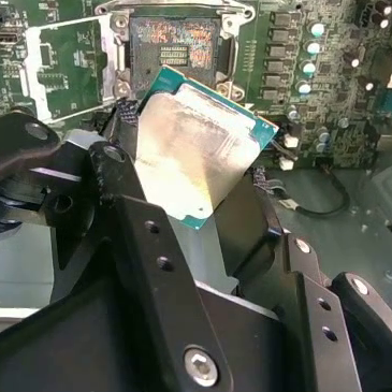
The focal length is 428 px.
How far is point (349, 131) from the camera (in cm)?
32.2
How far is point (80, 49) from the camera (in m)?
0.289
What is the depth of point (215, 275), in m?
0.256
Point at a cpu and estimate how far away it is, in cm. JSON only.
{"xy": [207, 147], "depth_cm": 14.3}
